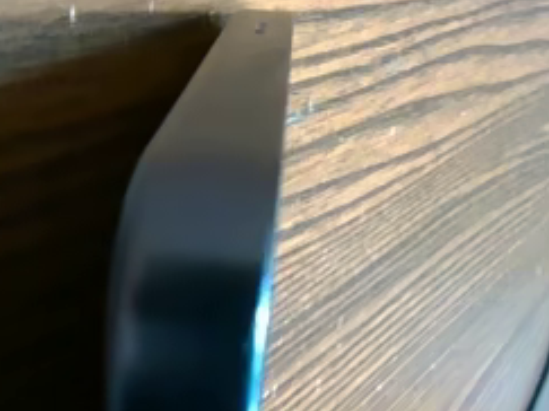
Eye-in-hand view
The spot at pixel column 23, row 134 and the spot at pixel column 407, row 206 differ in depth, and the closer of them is the spot at pixel column 23, row 134.
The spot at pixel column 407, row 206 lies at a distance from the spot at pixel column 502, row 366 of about 0.18 m.
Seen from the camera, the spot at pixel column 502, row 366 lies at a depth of 0.33 m.
